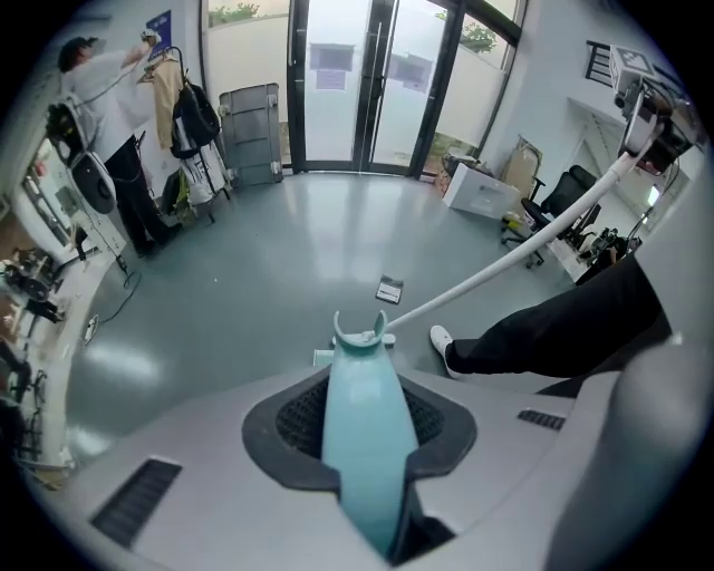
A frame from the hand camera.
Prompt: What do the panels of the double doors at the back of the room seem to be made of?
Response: The door panels seem to be made of glass set in dark frames.

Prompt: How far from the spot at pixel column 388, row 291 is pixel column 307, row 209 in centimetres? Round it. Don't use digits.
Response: one hundred five centimetres

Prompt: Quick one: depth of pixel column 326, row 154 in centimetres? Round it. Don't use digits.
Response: one hundred eighty-three centimetres

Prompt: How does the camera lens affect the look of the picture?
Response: The wide fisheye lens bends straight lines and leaves dark, rounded corners around the picture.

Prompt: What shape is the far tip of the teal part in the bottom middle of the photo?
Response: The tip is an open curve, like a U or a crescent with its ends pointing up.

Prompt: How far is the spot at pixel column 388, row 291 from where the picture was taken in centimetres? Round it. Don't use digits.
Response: one hundred centimetres

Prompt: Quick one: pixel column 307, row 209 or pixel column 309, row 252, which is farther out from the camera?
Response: pixel column 307, row 209

